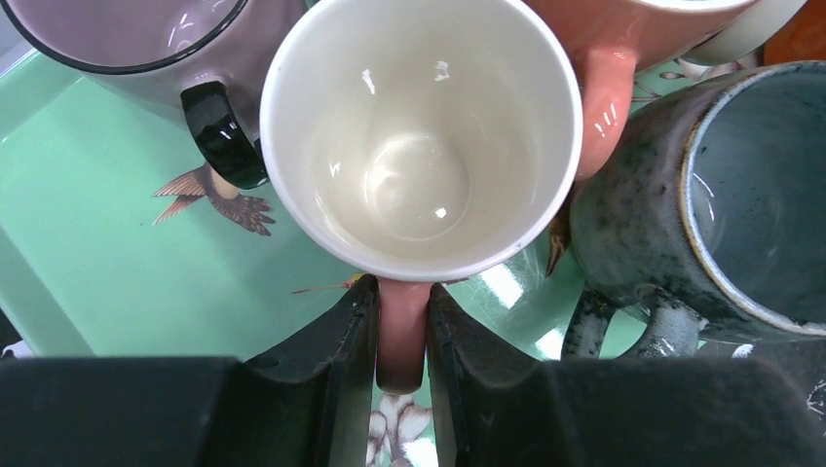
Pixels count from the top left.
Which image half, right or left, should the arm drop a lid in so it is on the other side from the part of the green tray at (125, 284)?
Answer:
Right
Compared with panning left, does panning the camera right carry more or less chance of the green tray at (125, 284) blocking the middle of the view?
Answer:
Less
